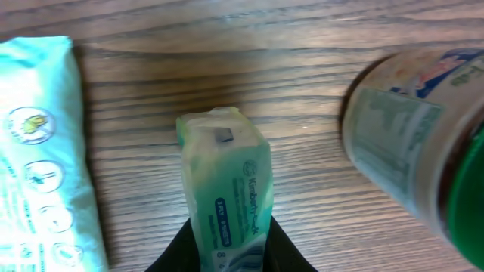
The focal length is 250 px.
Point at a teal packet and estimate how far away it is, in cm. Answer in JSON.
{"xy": [38, 152], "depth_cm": 8.4}
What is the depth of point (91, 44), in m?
0.099
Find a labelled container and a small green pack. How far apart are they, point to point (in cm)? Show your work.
Labelled container: at (401, 143), depth: about 8.1 cm
Small green pack: at (225, 177), depth: about 6.5 cm
Offset across the image: about 5.8 cm
Depth offset = 8.1 - 6.5 = 1.6 cm
Distance = sqrt(offset across the image^2 + depth offset^2) = sqrt(5.8^2 + 1.6^2) = 6.0 cm
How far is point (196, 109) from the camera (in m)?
0.113
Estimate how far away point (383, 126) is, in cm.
8.9
